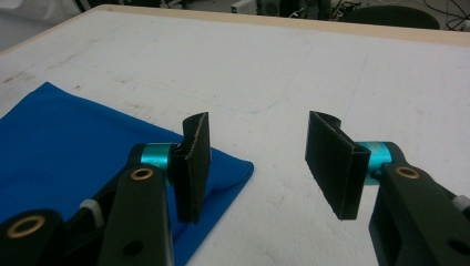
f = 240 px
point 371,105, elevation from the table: 0.0 cm
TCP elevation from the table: 9.1 cm
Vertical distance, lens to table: 17.8 cm
